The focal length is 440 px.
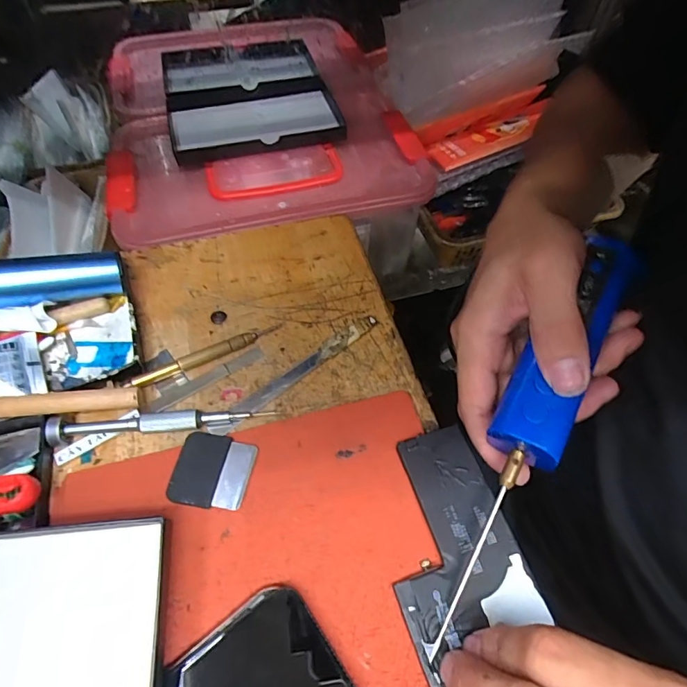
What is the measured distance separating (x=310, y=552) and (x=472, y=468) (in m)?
0.096

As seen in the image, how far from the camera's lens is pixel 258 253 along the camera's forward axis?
0.338 metres

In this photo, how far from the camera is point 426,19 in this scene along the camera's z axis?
0.448m

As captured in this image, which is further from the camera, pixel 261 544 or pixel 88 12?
pixel 88 12

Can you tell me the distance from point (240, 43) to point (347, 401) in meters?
0.526

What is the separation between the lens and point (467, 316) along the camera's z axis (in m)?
0.237

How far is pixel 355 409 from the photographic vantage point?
0.264m

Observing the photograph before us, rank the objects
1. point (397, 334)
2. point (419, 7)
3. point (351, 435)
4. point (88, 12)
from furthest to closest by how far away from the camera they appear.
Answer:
point (88, 12), point (419, 7), point (397, 334), point (351, 435)

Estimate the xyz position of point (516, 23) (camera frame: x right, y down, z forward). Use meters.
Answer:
(0.181, -0.333, 0.458)

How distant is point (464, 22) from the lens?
1.509ft

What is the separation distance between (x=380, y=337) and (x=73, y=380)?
7.72 inches

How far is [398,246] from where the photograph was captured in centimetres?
49.7

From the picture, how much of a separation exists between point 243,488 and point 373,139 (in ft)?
1.288

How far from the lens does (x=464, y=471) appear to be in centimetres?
23.9

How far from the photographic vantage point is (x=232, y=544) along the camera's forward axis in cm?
22.2

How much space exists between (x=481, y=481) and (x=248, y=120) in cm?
43.4

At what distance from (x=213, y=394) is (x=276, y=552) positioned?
10.3 cm

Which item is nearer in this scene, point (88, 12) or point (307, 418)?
point (307, 418)

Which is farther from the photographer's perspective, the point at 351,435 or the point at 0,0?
the point at 0,0

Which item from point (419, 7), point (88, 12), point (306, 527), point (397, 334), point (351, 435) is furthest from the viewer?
point (88, 12)

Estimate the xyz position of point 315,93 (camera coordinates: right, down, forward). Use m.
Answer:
(-0.031, -0.281, 0.495)

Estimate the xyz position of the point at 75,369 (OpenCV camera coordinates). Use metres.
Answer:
(-0.168, 0.017, 0.277)

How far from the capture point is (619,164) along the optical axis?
32.1cm
